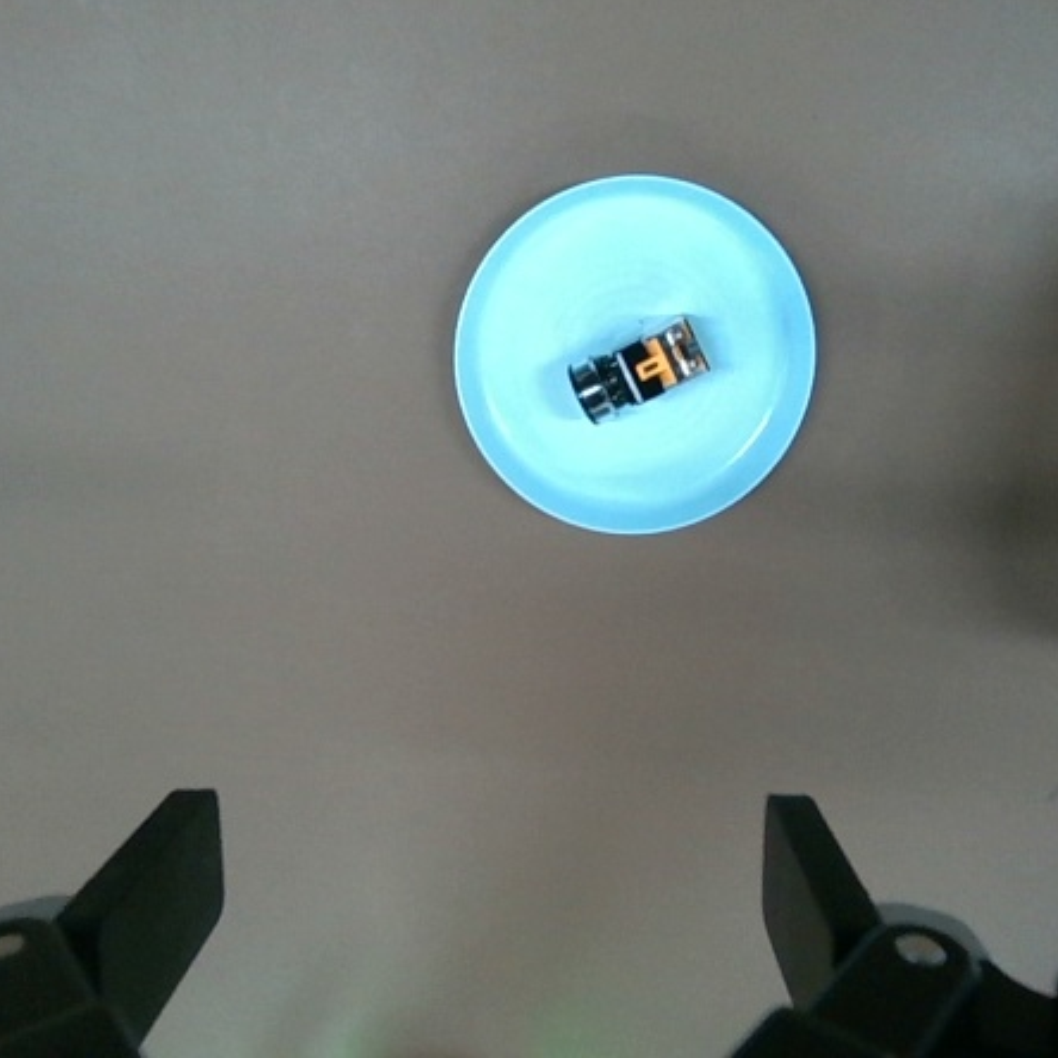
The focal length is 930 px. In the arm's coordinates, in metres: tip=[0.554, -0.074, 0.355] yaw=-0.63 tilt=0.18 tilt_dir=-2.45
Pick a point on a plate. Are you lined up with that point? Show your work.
Plate: pixel (556, 451)
Where the gripper would land: (560, 443)
Gap right in the picture ≈ -0.003 m
Gap up in the picture ≈ -0.005 m
Picture right, in the arm's axes = (cos(yaw), sin(yaw)) = (cos(-0.63), sin(-0.63)) = (0.808, -0.589)
Picture up, in the arm's axes = (-sin(yaw), cos(yaw)) = (0.589, 0.808)
Move = gap right · picture right + gap up · picture up = -0.003 · (0.808, -0.589) + (-0.005) · (0.589, 0.808) = (-0.005, -0.002) m
Target = tip + move = (0.554, -0.074) + (-0.005, -0.002) = (0.549, -0.076) m
Length of the move = √((-0.005)² + (-0.002)²) = 0.005 m
Lined up (within 0.02 m)? 0.005 < 0.02, so yes
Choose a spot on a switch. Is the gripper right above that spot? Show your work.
Switch: pixel (639, 372)
Where the gripper would land: (560, 443)
Gap right in the picture ≈ 0.041 m
Gap up in the picture ≈ 0.044 m
Picture right, in the arm's axes = (cos(yaw), sin(yaw)) = (cos(-0.63), sin(-0.63)) = (0.808, -0.589)
Picture up, in the arm's axes = (-sin(yaw), cos(yaw)) = (0.589, 0.808)
Move = gap right · picture right + gap up · picture up = 0.041 · (0.808, -0.589) + 0.044 · (0.589, 0.808) = (0.059, 0.011) m
Target = tip + move = (0.554, -0.074) + (0.059, 0.011) = (0.613, -0.063) m
Length of the move = √(0.059² + 0.011²) = 0.060 m
Lined up (within 0.02 m)? 0.060 ≥ 0.02, so no
